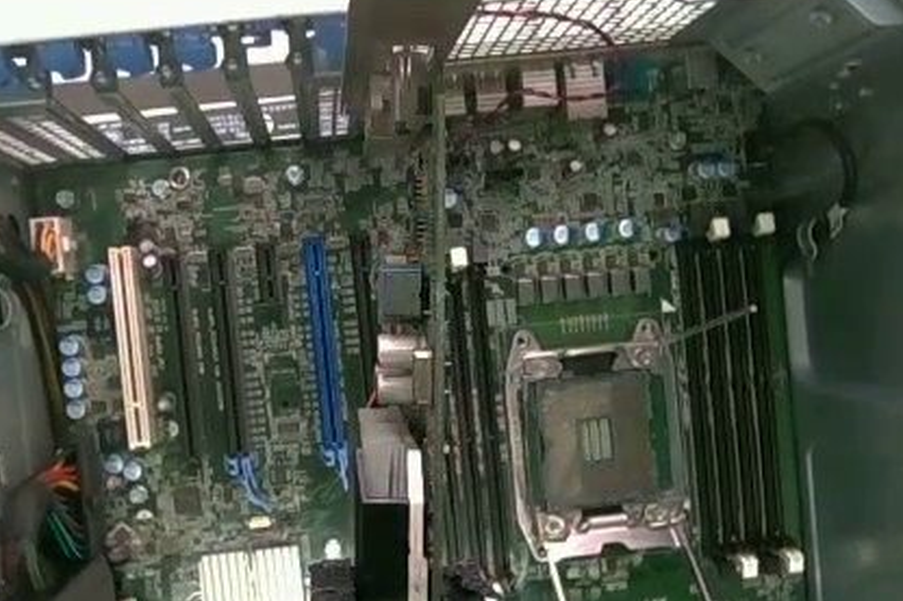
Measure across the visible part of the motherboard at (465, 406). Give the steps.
True size: about 30.7 cm
Edge pixels: (96, 449), (783, 370)
Size in the image = sqrt((783 - 96)^2 + (449 - 370)^2) = 692 px
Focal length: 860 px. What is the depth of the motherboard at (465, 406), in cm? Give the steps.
Depth = focal length * true size / size in the image = 860 * 30.7 / 692 = 38.2 cm
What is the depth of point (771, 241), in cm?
37.7
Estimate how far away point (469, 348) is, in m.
0.38
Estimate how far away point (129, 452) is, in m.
0.37
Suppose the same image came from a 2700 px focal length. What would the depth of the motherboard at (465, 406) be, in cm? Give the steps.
Depth = focal length * true size / size in the image = 2700 * 30.7 / 692 = 119.8 cm
